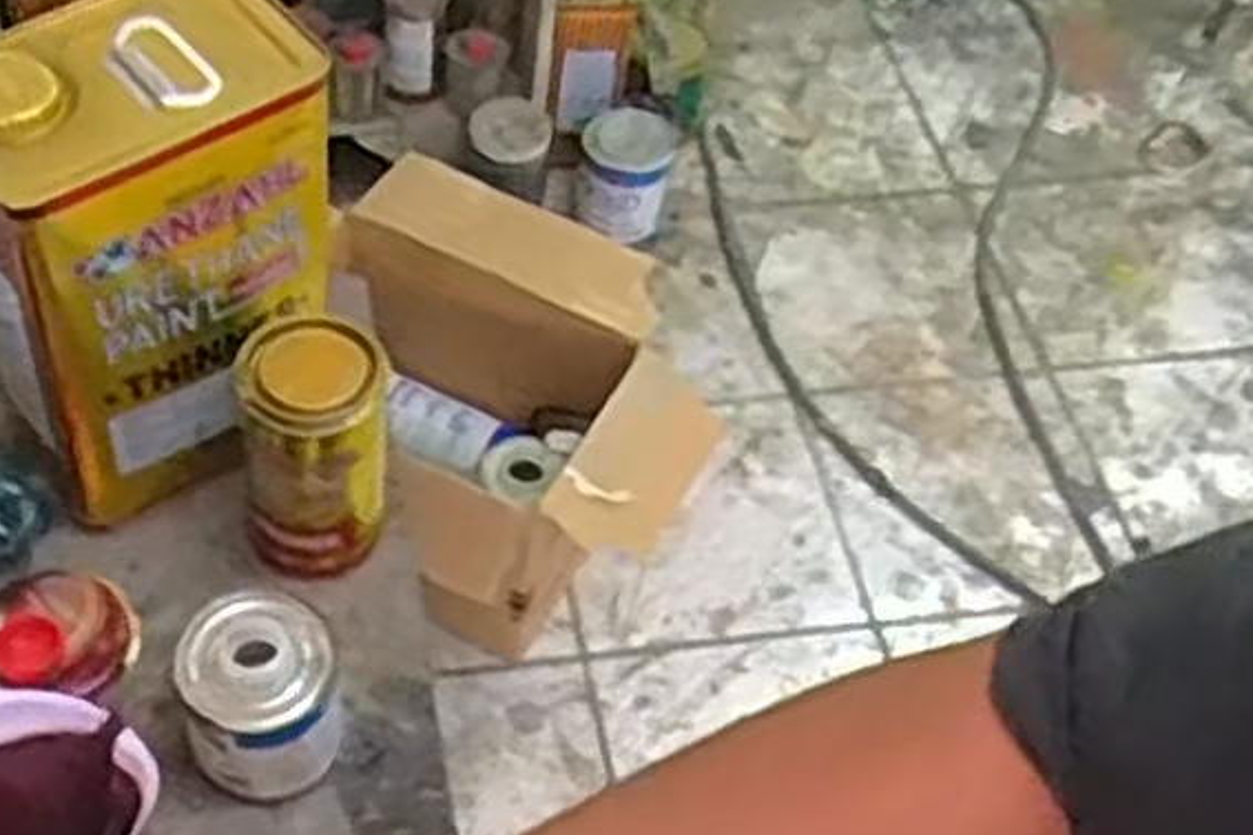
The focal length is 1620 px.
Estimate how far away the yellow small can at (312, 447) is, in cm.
81.6
